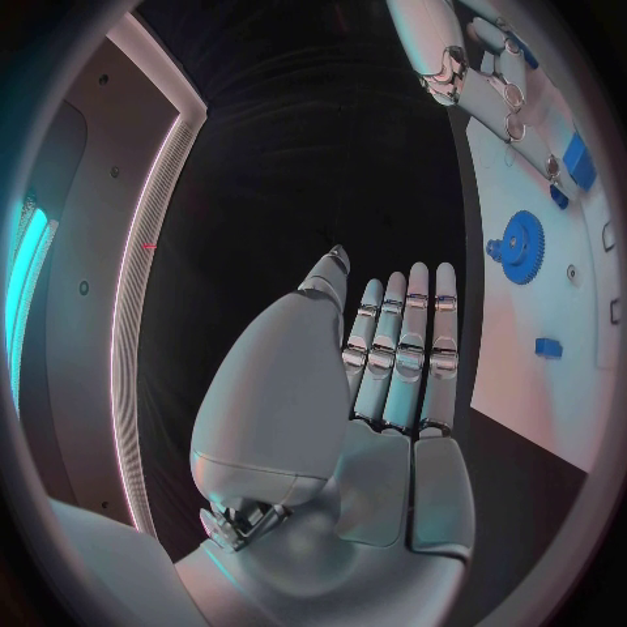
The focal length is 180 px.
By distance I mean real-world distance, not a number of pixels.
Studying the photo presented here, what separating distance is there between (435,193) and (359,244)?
0.321 metres

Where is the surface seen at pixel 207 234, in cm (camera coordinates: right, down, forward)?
(-56.1, -31.8, 77.7)

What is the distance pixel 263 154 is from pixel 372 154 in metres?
0.530

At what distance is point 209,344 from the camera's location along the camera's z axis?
686 millimetres

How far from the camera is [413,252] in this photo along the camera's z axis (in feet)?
1.647

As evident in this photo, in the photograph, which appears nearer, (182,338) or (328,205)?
(328,205)

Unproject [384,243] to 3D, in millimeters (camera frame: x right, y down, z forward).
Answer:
(211, -173, 523)

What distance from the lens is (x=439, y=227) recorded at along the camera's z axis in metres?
0.483

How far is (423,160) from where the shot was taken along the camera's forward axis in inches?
20.07

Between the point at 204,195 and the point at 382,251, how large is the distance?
100.3 cm

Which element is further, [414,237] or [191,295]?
[191,295]

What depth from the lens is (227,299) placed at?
68.1cm

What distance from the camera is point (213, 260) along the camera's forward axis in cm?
73.5

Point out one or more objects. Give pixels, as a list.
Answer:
- gear (523, 243)

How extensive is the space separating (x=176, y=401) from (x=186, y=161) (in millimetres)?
1460

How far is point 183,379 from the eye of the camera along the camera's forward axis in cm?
71.6

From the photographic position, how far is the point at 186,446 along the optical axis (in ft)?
2.207

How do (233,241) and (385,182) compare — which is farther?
(233,241)
